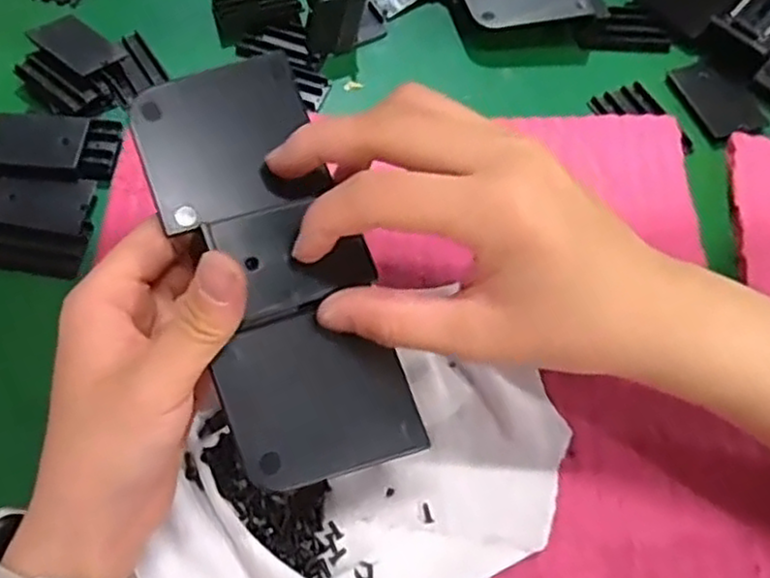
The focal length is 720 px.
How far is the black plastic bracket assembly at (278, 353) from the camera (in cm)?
26.5
